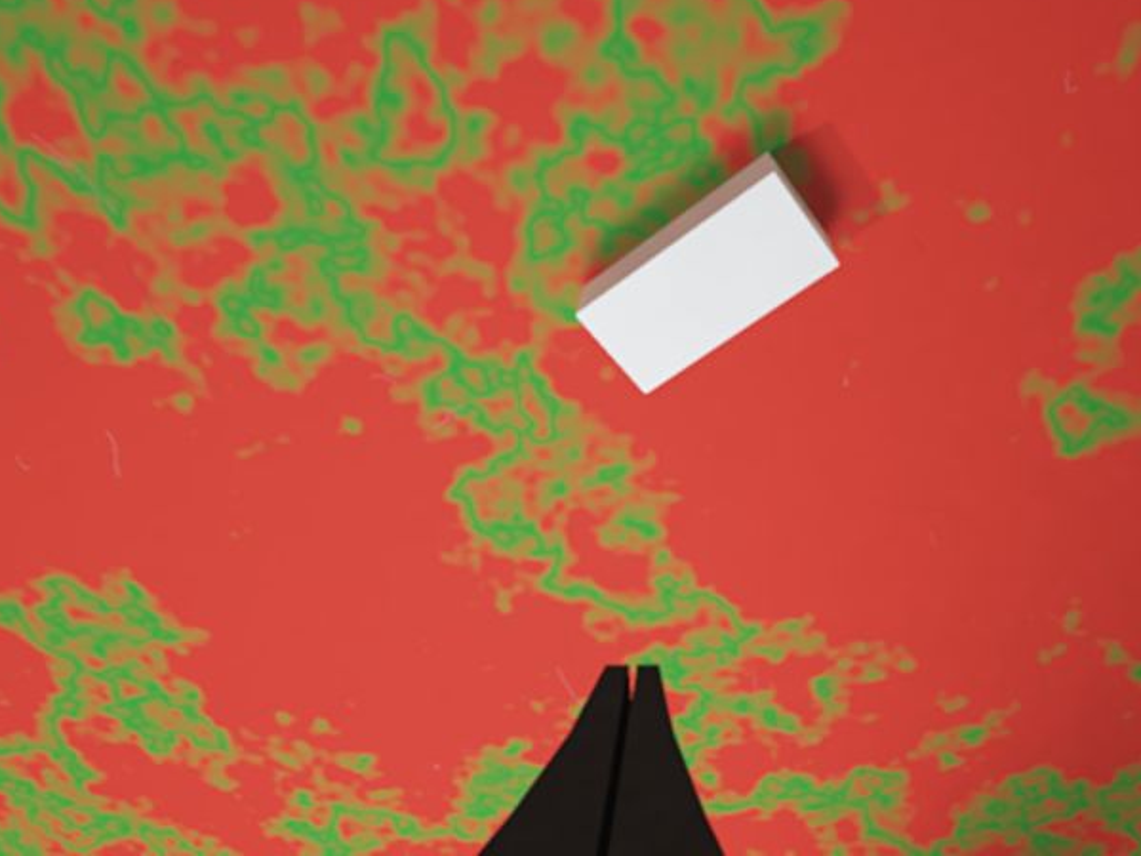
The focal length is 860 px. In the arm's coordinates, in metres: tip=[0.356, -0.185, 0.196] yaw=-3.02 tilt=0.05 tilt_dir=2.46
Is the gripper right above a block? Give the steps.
Block: pixel (707, 275)
Where the gripper would land: (666, 296)
Error right in the image ≈ 0.009 m
Error up in the image ≈ 0.004 m
Image right, in the arm's axes = (cos(yaw), sin(yaw)) = (cos(-3.02), sin(-3.02)) = (-0.993, -0.121)
Image up, in the arm's axes = (-sin(yaw), cos(yaw)) = (0.121, -0.993)
Move = error right · image right + error up · image up = 0.009 · (-0.993, -0.121) + 0.004 · (0.121, -0.993) = (-0.008, -0.005) m
New position = tip + move = (0.356, -0.185) + (-0.008, -0.005) = (0.348, -0.190) m
Length of the move = √((-0.008)² + (-0.005)²) = 0.009 m
Lined up (within 0.02 m)? 0.009 < 0.02, so yes
